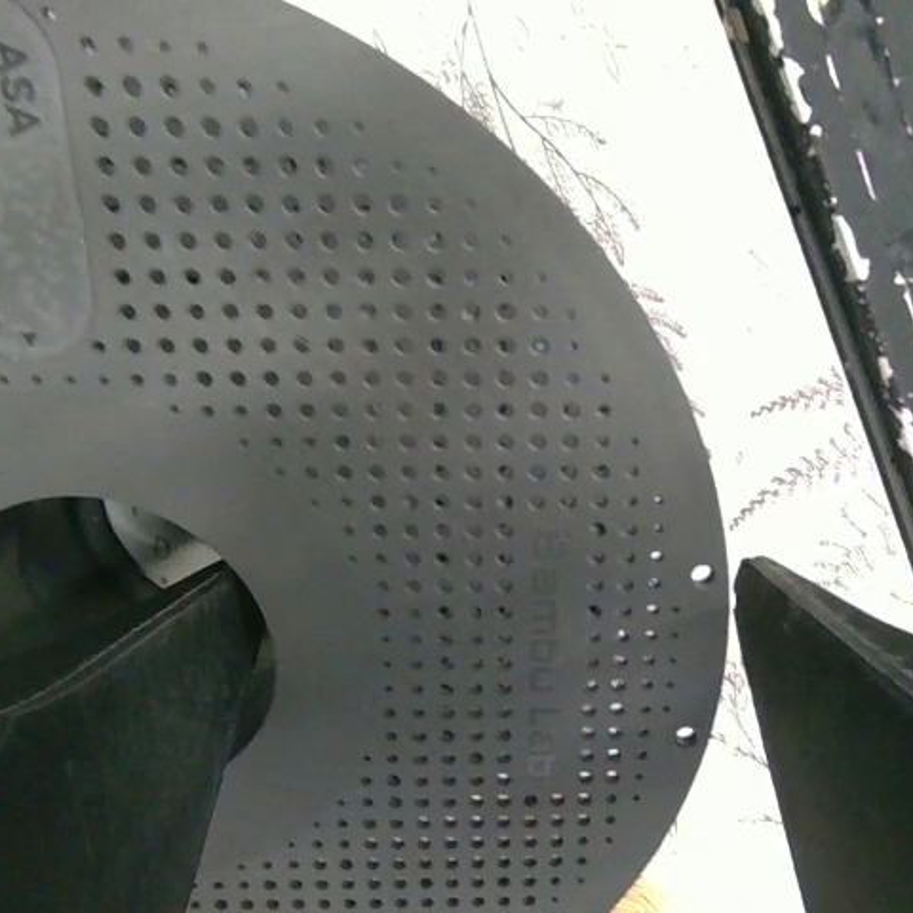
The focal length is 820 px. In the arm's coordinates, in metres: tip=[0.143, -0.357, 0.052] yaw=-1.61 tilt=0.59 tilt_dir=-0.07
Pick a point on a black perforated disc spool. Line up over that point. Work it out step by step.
Black perforated disc spool: pixel (137, 261)
Where the gripper would land: (501, 568)
Error right in the image ≈ -0.048 m
Error up in the image ≈ 0.055 m
Image right, in the arm's axes = (cos(yaw), sin(yaw)) = (cos(-1.61), sin(-1.61)) = (-0.039, -0.999)
Image up, in the arm's axes = (-sin(yaw), cos(yaw)) = (0.999, -0.039)
Move = error right × image right + error up × image up = -0.048 × (-0.039, -0.999) + 0.055 × (0.999, -0.039) = (0.057, 0.046) m
Goal = tip + move = (0.143, -0.357) + (0.057, 0.046) = (0.200, -0.311) m
Length of the move = √(0.057² + 0.046²) = 0.073 m
Lined up before moving (within 0.02 m)? 0.073 ≥ 0.02, so no
